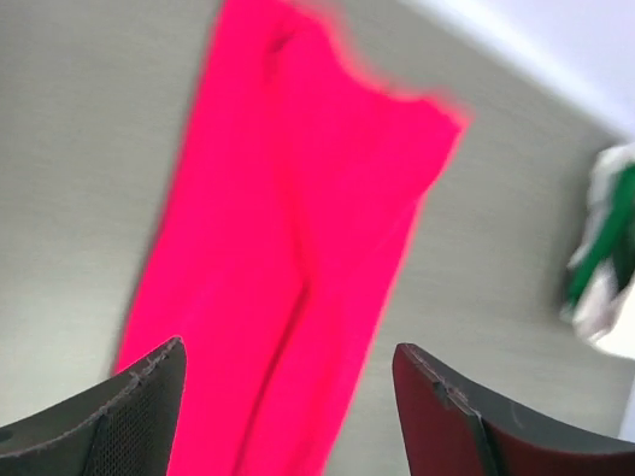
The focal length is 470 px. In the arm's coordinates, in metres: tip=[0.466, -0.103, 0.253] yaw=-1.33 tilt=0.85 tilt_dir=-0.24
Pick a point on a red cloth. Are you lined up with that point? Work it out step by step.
Red cloth: pixel (306, 172)
Spot straight below the gripper: (147, 271)
Error right in the image ≈ 0.134 m
Error up in the image ≈ 0.078 m
Image right, in the arm's axes = (cos(yaw), sin(yaw)) = (cos(-1.33), sin(-1.33)) = (0.238, -0.971)
Image up, in the arm's axes = (-sin(yaw), cos(yaw)) = (0.971, 0.238)
Move = error right * image right + error up * image up = 0.134 * (0.238, -0.971) + 0.078 * (0.971, 0.238) = (0.108, -0.112) m
Goal = tip + move = (0.466, -0.103) + (0.108, -0.112) = (0.574, -0.215) m
Distance to move = sqrt(0.108^2 + (-0.112)^2) = 0.156 m
Lined up (within 0.02 m)? 0.156 >= 0.02, so no
